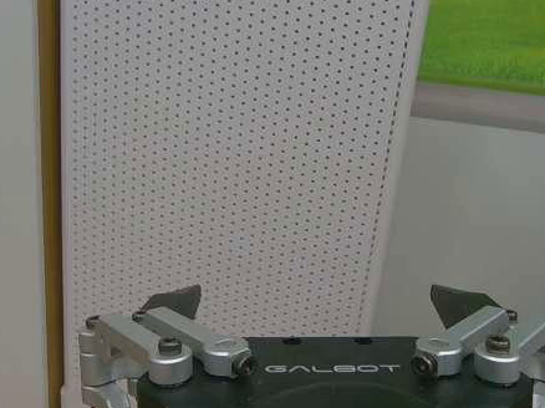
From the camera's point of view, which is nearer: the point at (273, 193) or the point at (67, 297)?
the point at (273, 193)

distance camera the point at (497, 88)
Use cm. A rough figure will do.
110 centimetres

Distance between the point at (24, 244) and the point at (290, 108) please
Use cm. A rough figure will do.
52 centimetres

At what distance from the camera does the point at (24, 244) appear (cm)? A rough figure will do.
86 centimetres

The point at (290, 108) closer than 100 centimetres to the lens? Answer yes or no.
yes

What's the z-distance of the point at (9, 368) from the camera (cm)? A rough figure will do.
94 centimetres

